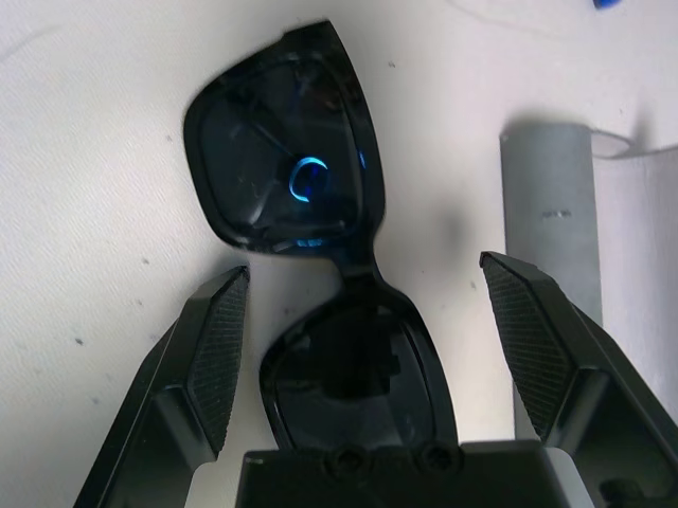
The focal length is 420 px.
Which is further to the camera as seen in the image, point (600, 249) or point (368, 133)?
point (600, 249)

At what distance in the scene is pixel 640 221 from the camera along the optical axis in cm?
20.5

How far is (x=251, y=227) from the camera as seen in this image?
0.134 metres

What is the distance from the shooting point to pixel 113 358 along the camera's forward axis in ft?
0.401

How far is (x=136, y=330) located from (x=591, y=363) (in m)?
0.118

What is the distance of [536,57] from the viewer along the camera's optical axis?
0.668ft

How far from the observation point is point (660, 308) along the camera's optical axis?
19.5cm

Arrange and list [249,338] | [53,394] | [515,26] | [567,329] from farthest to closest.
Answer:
[515,26], [249,338], [53,394], [567,329]

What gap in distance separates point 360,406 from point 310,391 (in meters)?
0.016

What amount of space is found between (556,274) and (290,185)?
105 mm

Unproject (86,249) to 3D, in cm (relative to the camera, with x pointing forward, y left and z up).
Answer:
(12.1, 7.3, 0.1)

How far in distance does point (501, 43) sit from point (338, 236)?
0.447 feet

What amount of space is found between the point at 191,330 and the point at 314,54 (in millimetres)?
95

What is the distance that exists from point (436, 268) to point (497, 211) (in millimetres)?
42

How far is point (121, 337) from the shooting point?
12.3cm

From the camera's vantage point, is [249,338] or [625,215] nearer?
[249,338]

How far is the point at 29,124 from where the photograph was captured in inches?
4.65

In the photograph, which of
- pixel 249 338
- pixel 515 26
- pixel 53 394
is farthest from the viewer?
pixel 515 26

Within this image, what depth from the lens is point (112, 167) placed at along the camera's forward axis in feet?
0.413

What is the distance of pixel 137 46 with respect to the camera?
0.431 feet

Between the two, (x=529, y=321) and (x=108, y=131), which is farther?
(x=108, y=131)

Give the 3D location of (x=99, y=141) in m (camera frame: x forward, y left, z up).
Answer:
(0.125, 0.071, 0.034)

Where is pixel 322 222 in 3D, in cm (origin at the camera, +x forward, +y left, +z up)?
(13.3, 0.4, 1.0)
